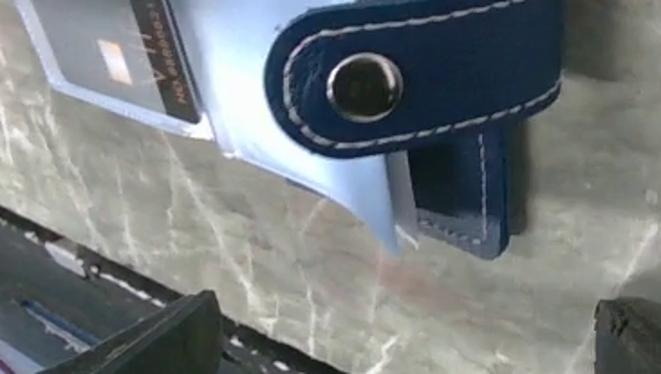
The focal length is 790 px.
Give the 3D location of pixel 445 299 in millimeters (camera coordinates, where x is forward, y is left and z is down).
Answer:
(180, -27, 26)

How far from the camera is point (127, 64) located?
0.643 feet

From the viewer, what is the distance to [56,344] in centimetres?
42.1

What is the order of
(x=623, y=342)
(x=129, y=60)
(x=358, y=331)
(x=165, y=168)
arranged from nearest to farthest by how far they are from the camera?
(x=623, y=342) < (x=129, y=60) < (x=358, y=331) < (x=165, y=168)

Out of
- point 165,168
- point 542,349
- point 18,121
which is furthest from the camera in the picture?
point 18,121

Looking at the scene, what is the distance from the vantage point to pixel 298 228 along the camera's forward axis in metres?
0.207

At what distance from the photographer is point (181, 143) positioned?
8.83 inches

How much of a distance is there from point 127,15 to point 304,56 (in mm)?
97

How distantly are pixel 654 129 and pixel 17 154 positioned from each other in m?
0.265

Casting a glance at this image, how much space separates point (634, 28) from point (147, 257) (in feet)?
0.705

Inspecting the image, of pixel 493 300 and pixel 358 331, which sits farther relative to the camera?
pixel 358 331

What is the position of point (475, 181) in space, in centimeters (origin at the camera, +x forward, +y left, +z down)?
(13.7, -2.6, -0.1)

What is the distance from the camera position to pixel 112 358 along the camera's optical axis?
11.0 cm

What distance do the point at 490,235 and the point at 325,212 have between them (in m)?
0.058

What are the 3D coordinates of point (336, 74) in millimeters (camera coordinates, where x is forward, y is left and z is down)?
(99, -1, -14)

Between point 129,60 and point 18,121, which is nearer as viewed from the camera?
point 129,60

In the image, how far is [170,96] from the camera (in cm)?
19.2

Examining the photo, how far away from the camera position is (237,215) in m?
0.226

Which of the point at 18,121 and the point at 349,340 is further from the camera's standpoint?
the point at 18,121

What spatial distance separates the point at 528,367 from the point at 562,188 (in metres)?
0.054

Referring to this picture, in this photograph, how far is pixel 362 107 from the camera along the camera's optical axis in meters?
0.102

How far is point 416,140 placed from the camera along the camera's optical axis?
0.106 metres
